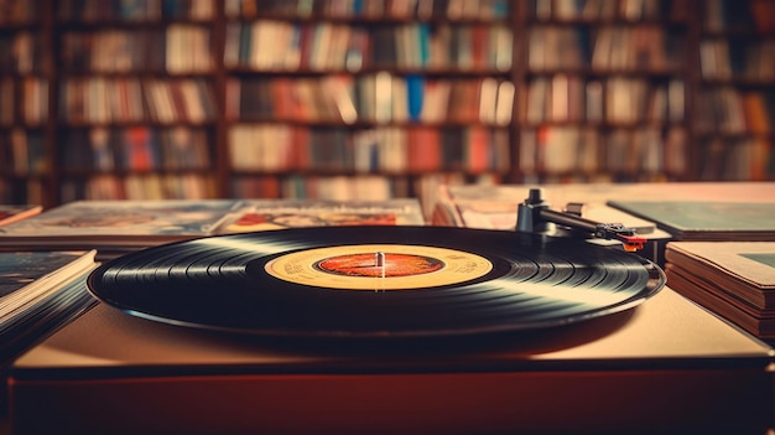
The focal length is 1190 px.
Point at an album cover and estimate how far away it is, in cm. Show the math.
Location: (323, 213)
Endpoints: (217, 231), (420, 211)
Apparent span = sqrt((420 - 217)^2 + (231 - 211)^2) = 204 px
Real span ≈ 16.0 cm
Distance = focal length * real span / apparent span = 1190 * 16.0 / 204 = 93.3 cm
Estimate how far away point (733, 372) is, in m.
0.505
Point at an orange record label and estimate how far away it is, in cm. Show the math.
Location: (378, 267)
Endpoints: (266, 267), (492, 267)
Apparent span = 492 - 266 = 226 px
Real span ≈ 12.2 cm
Distance = focal length * real span / apparent span = 1190 * 12.2 / 226 = 64.2 cm
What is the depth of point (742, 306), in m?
0.601
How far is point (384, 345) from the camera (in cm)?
51.1
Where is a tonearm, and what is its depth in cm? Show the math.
Location: (571, 219)
Endpoints: (518, 208), (645, 242)
Apparent span = sqrt((645 - 518)^2 + (242 - 208)^2) = 131 px
Real span ≈ 8.0 cm
Distance = focal length * real span / apparent span = 1190 * 8.0 / 131 = 72.7 cm
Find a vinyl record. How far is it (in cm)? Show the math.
Location: (375, 281)
Endpoints: (88, 281), (662, 281)
Apparent span = 662 - 88 = 574 px
Real span ≈ 28.9 cm
Distance = focal length * real span / apparent span = 1190 * 28.9 / 574 = 59.9 cm
